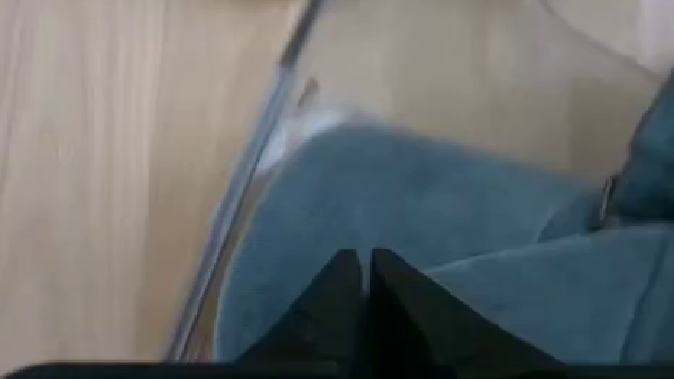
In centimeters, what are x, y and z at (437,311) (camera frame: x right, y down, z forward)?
(1.6, 1.9, 7.4)

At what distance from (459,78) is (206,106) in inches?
4.40

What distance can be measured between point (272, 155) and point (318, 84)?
0.035 m

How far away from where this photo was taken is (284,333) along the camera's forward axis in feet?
0.218

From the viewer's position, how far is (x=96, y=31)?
0.163 metres

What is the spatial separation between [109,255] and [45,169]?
0.117 ft

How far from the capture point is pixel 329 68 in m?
0.192

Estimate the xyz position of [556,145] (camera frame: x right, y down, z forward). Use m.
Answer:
(0.103, -0.021, 0.227)

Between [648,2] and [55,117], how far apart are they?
11.45 inches

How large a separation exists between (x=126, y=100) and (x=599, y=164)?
0.708 ft

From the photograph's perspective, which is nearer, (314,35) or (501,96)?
(314,35)

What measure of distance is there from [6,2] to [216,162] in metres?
0.089

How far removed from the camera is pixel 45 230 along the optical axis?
0.500ft

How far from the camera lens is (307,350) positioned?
6.2cm

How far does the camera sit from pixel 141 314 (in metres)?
0.160

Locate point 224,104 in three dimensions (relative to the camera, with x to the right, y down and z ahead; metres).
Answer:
(-0.043, -0.032, 0.177)

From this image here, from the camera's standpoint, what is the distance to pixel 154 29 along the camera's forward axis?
170mm

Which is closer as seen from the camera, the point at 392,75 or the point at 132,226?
the point at 132,226

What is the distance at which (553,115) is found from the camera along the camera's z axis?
0.228 m

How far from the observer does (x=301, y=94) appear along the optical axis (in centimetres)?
18.7

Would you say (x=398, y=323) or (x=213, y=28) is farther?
(x=213, y=28)

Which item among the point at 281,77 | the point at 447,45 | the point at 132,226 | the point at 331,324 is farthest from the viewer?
the point at 447,45

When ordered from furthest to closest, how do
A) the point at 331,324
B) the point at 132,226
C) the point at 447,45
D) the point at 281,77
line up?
the point at 447,45
the point at 281,77
the point at 132,226
the point at 331,324
